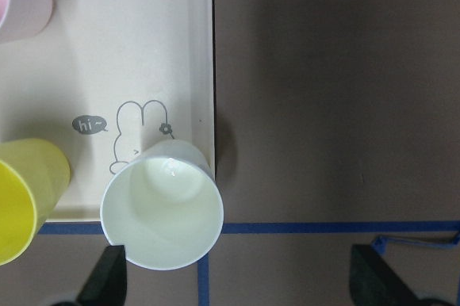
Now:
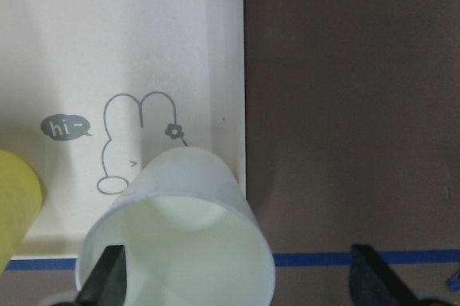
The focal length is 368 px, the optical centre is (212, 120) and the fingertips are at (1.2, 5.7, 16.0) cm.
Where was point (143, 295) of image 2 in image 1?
[142, 235]
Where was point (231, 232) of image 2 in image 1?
[203, 200]
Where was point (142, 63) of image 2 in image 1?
[144, 80]
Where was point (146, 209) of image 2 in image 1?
[143, 185]
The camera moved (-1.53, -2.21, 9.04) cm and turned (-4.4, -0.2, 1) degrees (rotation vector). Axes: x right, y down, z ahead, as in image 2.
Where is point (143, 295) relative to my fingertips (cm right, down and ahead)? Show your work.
Same point in image 1: (142, 235)
Lens distortion: small
Corrected for the turn = (142, 235) rotated by (4.4, 0.2, -1) degrees = (146, 206)
Parallax in y = 206 - 295 = -89 px
Pixels from centre = 206 - 120 = 86 px
Depth = (focal length * move down - pixels from centre * move ahead) / parallax = (368 * (-2.21) - 86 * 9.04) / (-89) = (-813.28 - 777.44) / (-89) = -1590.72 / (-89) = 17.9 cm
Right of the camera = (x - centre x) * depth / focal length = (143 - 212) * 17.9 / 368 = -3.4 cm
Down from the camera = (y - centre y) * depth / focal length = (295 - 120) * 17.9 / 368 = 8.5 cm
Offset = (right, down, depth) - fingertips = (-3.4, 8.5, 17.9) - (1.2, 5.7, 16.0) = (-4.6, 2.8, 1.9) cm
If I closed now, would that point be between the fingertips? no
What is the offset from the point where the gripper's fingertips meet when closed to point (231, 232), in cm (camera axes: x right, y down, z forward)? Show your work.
Same point in image 1: (203, 200)
Lens distortion: small
Corrected for the turn = (203, 200) rotated by (4.4, 0.2, -1) degrees = (206, 171)
Parallax in y = 171 - 232 = -61 px
Pixels from centre = 171 - 120 = 51 px
Depth = (focal length * move down - pixels from centre * move ahead) / parallax = (368 * (-2.21) - 51 * 9.04) / (-61) = (-813.28 - 461.04) / (-61) = -1274.32 / (-61) = 20.9 cm
Right of the camera = (x - centre x) * depth / focal length = (231 - 212) * 20.9 / 368 = 1.1 cm
Down from the camera = (y - centre y) * depth / focal length = (232 - 120) * 20.9 / 368 = 6.4 cm
Offset = (right, down, depth) - fingertips = (1.1, 6.4, 20.9) - (1.2, 5.7, 16.0) = (-0.1, 0.7, 4.9) cm
If I closed now, would that point be between the fingertips? no
